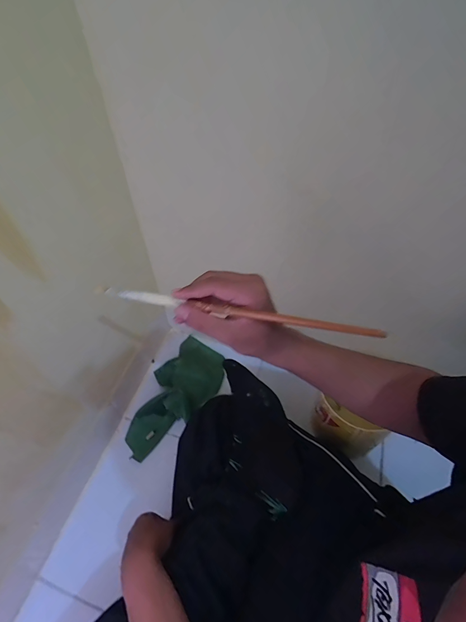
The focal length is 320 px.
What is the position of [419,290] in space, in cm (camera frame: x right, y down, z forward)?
(32.7, -3.7, 56.8)

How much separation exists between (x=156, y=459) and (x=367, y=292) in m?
0.56

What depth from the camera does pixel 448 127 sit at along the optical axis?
0.29 metres

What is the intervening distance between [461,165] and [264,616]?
55.3cm

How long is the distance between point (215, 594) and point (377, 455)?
0.42 m

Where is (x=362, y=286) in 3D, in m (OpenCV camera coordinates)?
(0.258, -0.050, 0.648)

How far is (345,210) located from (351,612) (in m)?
0.56

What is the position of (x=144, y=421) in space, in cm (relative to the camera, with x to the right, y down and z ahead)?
(-19.6, 24.6, 72.5)

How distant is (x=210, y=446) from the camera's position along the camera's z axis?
0.56 meters

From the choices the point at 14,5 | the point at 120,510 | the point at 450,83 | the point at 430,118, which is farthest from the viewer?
the point at 120,510

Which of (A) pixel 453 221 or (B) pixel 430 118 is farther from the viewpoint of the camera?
(A) pixel 453 221

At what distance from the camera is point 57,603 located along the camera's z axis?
557 millimetres

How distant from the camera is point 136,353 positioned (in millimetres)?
737

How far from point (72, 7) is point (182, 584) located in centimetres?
71.7

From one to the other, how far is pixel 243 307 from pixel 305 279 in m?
0.43

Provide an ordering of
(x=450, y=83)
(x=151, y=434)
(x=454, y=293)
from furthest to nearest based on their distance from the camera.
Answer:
(x=151, y=434)
(x=454, y=293)
(x=450, y=83)

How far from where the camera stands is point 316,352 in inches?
14.60

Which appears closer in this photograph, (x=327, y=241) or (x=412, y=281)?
(x=412, y=281)

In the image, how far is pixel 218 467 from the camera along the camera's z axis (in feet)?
1.72

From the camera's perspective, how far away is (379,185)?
45.7 cm

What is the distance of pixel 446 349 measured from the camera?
61.6 centimetres

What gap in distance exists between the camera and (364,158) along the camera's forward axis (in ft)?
1.45

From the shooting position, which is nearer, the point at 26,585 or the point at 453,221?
the point at 453,221
